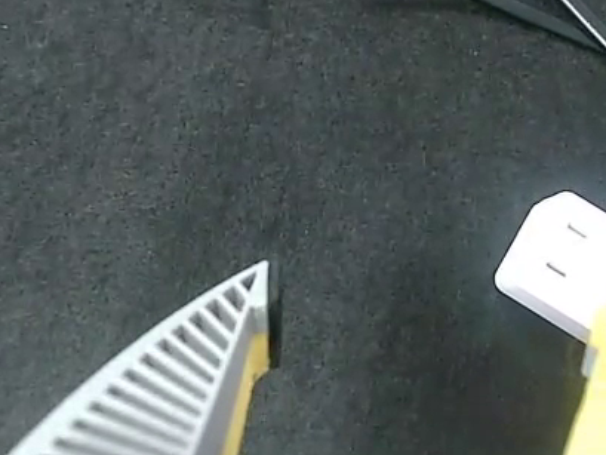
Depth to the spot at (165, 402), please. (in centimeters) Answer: I'd say 9.8 cm.
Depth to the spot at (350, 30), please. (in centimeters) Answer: I'd say 20.6 cm.
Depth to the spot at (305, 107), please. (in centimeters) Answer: I'd say 20.1 cm.
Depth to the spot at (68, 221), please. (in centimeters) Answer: I'd say 19.4 cm.
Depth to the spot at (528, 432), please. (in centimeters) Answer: I'd say 18.6 cm.
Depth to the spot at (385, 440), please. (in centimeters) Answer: I'd say 18.5 cm.
